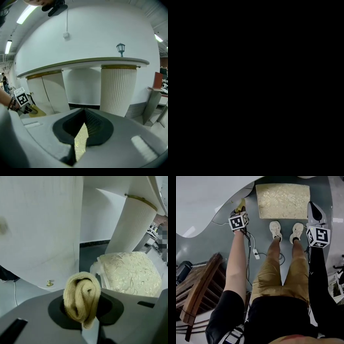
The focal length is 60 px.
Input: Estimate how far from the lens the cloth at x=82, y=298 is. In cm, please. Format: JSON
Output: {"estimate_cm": 7.0}
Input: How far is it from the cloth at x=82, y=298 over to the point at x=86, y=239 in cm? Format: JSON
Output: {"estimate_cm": 76.0}
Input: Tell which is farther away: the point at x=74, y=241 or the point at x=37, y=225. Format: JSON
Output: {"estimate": "point at x=74, y=241"}
